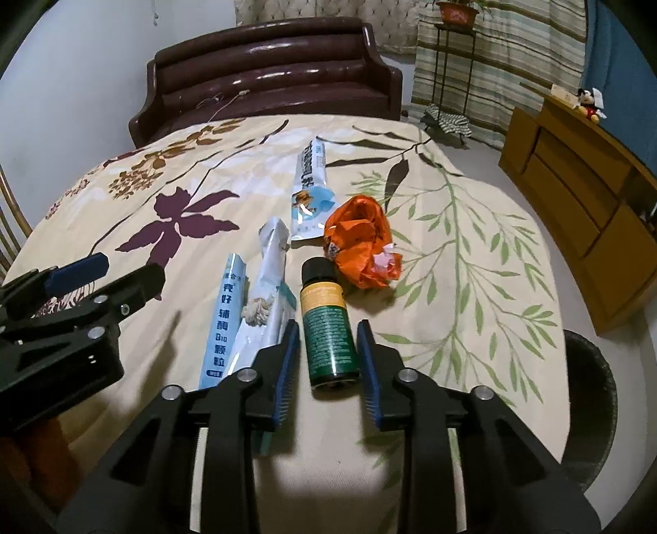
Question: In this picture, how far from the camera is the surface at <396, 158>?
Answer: 0.275 meters

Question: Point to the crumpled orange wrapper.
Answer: <361, 242>

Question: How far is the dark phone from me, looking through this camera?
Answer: I can't answer that: there isn't a dark phone in the photo.

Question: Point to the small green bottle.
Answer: <329, 328>

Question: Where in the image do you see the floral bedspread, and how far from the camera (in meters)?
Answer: <451, 287>, 0.146 meters

